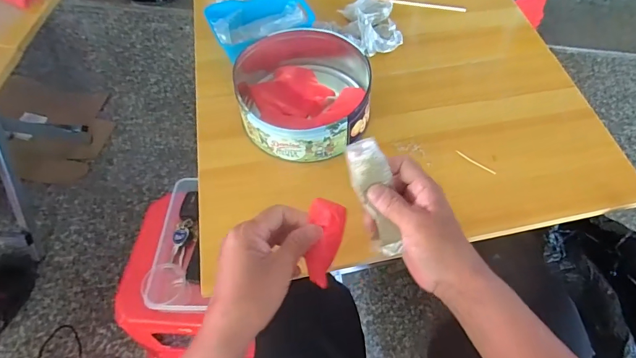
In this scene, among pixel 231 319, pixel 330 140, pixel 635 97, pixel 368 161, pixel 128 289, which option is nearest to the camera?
pixel 231 319

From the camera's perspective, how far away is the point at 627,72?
135.1cm

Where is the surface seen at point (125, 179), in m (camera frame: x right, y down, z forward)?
(-0.523, 0.000, 1.157)

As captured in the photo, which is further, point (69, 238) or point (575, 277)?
point (69, 238)

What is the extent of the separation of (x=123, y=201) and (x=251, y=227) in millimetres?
912

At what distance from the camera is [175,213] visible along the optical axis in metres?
0.75

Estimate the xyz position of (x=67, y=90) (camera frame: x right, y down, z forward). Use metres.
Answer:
(-0.797, -0.286, 1.361)

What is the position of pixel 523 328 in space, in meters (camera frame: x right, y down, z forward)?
(0.160, 0.116, 0.300)

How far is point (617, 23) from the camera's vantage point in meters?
1.44

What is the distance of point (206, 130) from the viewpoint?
23.09 inches

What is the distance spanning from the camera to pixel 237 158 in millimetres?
581

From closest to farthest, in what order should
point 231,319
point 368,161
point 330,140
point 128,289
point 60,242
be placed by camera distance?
point 231,319
point 368,161
point 330,140
point 128,289
point 60,242

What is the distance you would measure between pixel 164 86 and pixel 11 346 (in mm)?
795

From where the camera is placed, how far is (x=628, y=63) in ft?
4.48

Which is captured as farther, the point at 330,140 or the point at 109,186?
the point at 109,186

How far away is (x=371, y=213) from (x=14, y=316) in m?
0.99

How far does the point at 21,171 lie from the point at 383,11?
1.11 m

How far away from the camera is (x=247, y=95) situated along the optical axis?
617 millimetres

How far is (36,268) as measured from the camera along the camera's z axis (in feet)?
3.40

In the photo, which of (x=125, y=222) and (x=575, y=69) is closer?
(x=125, y=222)

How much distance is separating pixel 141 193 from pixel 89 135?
0.881ft

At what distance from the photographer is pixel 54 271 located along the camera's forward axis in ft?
3.40

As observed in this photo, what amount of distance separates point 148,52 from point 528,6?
53.64 inches
